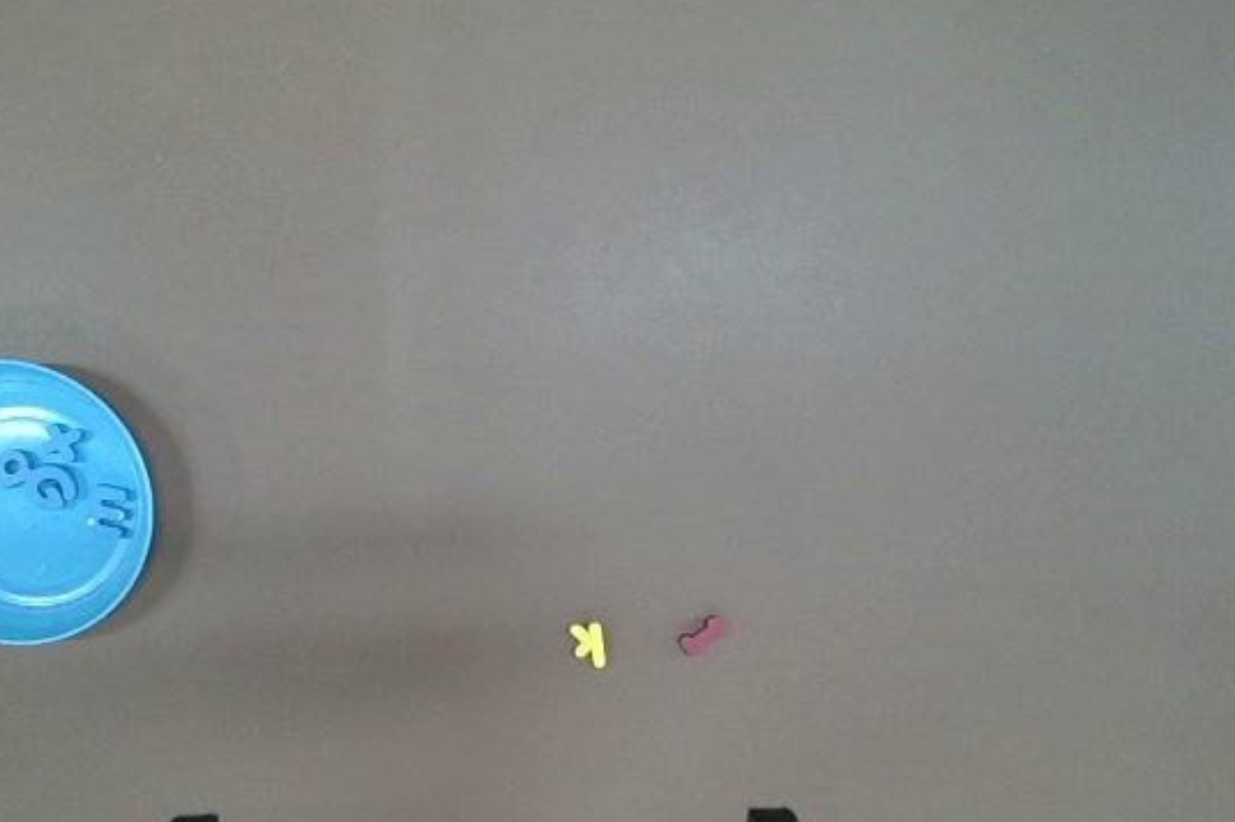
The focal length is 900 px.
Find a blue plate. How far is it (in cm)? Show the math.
Pixel: (10, 500)
Edge pixels: (8, 360), (8, 643)
Size in the image = 643 - 360 = 283 px
Actual size ~ 19.8 cm
Distance from the camera = focal length * actual size / size in the image = 900 * 19.8 / 283 = 63.0 cm
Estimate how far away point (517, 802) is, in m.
0.67
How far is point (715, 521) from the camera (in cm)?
63.4
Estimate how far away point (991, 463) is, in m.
0.63
